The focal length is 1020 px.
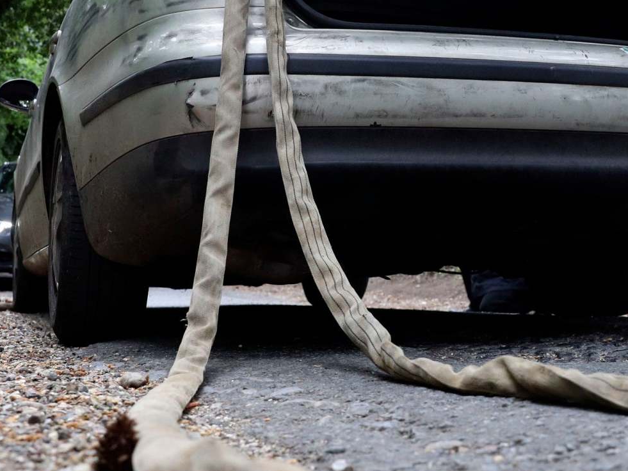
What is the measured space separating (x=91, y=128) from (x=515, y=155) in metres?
1.26

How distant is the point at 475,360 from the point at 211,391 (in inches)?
29.7

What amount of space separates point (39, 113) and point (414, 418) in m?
2.65

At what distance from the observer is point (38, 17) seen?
1820 centimetres

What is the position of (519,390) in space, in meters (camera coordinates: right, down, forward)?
(0.45, 0.33, 2.21)

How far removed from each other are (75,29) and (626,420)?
239 cm

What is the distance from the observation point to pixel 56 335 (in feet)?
11.7

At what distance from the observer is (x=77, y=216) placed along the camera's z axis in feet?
10.9

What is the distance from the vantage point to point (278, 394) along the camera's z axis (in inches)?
97.0

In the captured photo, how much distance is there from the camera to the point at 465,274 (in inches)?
197

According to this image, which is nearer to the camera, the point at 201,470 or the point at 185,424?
the point at 201,470

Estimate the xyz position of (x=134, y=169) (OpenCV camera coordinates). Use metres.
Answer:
(-0.49, -0.18, 2.79)

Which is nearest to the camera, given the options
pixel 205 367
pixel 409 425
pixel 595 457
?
pixel 595 457

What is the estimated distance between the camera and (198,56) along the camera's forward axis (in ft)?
8.60

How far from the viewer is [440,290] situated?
1031cm

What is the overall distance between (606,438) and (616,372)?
2.55 feet

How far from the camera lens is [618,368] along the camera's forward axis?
2576 mm

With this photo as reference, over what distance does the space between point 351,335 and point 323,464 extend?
85 centimetres

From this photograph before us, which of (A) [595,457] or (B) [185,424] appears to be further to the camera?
(B) [185,424]

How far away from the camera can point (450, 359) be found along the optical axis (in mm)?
2853

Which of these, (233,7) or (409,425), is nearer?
(409,425)

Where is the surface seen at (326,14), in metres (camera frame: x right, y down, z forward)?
(0.04, -0.67, 3.01)

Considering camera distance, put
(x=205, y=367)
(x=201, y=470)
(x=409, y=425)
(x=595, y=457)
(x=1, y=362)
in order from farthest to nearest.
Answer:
(x=1, y=362) > (x=205, y=367) > (x=409, y=425) > (x=595, y=457) > (x=201, y=470)
